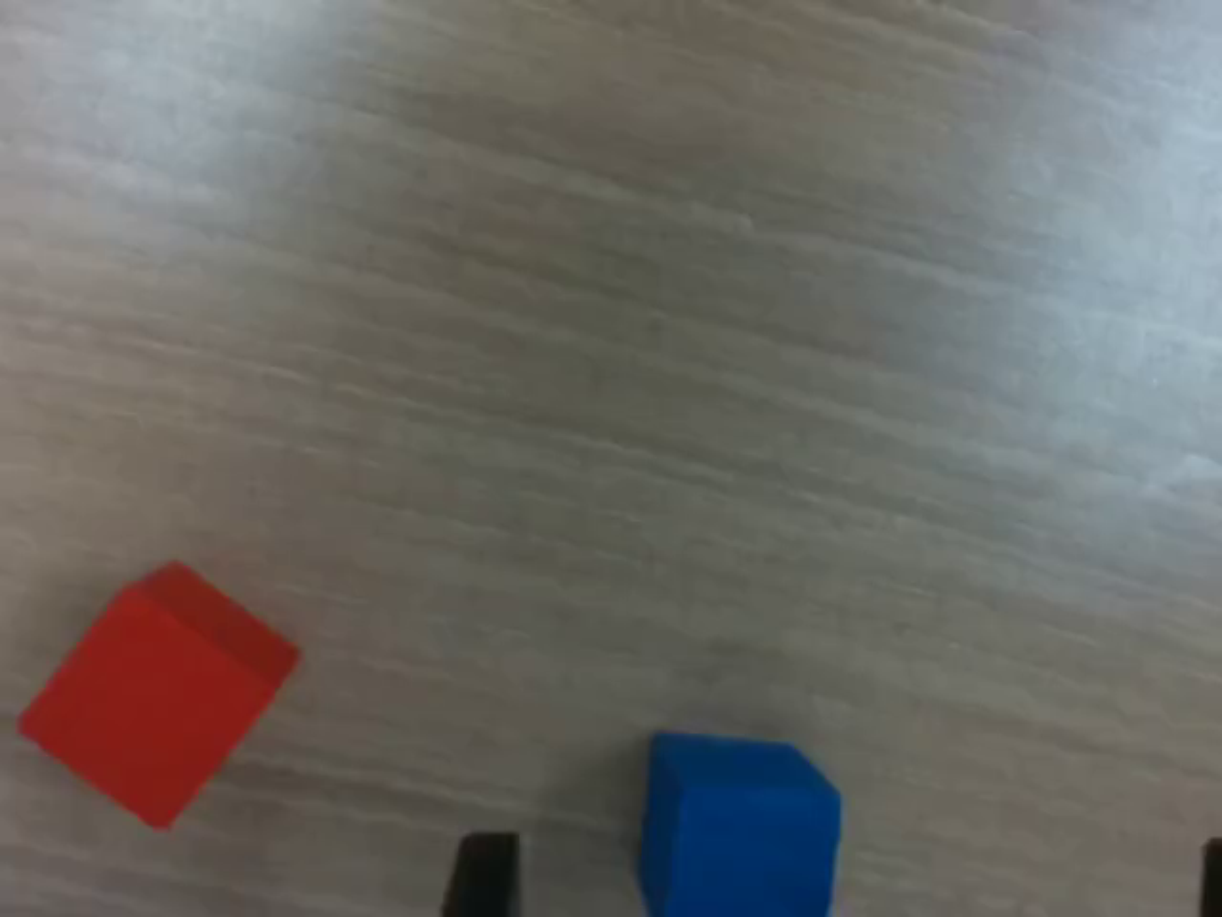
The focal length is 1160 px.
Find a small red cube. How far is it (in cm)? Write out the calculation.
Location: (146, 707)
Edge pixels: (89, 781), (230, 600)
Size in the image = √((230 − 89)² + (781 − 600)²) = 229 px
Physical size ≈ 3.3 cm
Distance = focal length × physical size ÷ size in the image = 1160 × 3.3 ÷ 229 = 16.7 cm
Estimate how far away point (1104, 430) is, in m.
0.203
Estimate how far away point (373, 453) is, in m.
0.189
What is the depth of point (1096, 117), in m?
0.199
